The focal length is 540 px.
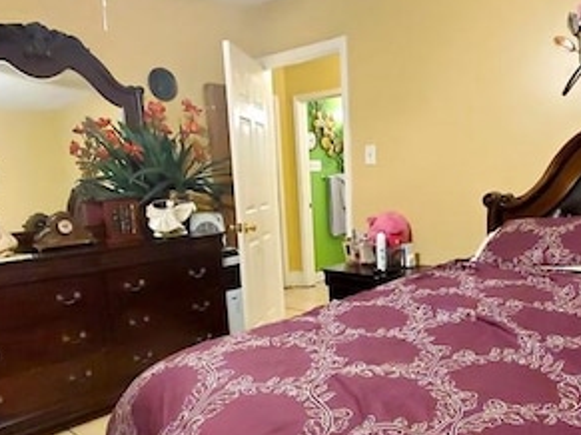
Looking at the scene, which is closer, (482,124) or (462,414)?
(462,414)

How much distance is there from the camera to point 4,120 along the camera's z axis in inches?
115

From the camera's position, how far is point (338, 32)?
3.38m

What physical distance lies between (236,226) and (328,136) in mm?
2489

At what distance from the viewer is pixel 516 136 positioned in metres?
2.60

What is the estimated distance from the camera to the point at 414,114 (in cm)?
303

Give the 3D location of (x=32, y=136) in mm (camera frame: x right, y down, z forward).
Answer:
(-1296, -395, 3005)

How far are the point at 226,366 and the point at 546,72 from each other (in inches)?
83.7

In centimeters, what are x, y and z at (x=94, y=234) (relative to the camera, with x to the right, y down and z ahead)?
(-98, 10, 290)

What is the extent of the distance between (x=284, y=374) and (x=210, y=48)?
3.03 metres

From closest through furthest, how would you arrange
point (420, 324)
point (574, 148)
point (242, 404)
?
point (242, 404)
point (420, 324)
point (574, 148)

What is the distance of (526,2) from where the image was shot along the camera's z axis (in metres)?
2.54

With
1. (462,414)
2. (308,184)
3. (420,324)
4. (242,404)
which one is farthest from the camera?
(308,184)

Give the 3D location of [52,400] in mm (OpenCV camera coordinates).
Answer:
(-1070, 852, 2552)

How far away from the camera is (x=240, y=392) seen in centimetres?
107

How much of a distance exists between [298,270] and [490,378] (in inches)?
171

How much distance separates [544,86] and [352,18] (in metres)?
1.28

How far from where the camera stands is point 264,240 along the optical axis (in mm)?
3565

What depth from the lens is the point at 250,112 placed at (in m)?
3.42

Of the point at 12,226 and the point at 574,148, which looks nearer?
the point at 574,148

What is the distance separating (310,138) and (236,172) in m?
2.23

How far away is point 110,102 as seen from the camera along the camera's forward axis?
3.24m

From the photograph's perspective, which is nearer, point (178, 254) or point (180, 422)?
point (180, 422)
